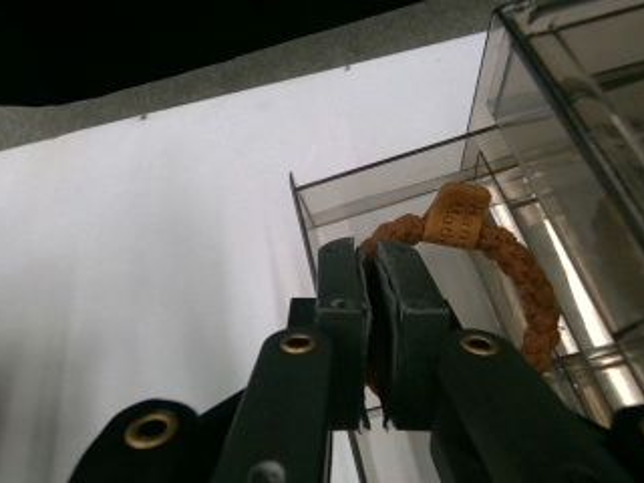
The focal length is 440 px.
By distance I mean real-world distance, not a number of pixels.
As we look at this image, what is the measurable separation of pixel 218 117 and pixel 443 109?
129mm

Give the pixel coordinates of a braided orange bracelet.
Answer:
[520,272]

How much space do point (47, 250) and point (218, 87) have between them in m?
1.03

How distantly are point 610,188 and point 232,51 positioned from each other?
1161 mm

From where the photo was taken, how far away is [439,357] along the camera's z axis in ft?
0.24

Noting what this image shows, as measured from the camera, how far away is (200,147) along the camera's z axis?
248 millimetres

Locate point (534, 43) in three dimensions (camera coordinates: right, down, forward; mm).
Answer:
(53, -50, 110)

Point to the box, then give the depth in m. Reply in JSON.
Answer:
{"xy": [620, 131], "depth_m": 0.095}

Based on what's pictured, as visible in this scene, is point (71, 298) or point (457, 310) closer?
point (457, 310)

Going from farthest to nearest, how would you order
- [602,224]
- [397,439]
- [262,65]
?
[262,65] → [397,439] → [602,224]

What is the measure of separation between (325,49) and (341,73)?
996 mm

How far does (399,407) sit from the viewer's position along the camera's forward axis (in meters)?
0.08

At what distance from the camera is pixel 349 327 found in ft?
0.24

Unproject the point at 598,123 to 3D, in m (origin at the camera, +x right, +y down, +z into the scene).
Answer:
(0.061, -0.026, 0.097)

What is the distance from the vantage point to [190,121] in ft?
0.85

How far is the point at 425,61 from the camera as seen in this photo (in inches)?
10.10

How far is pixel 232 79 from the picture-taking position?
1166mm

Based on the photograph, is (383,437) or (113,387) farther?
(113,387)

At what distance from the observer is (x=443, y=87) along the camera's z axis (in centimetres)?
24.6
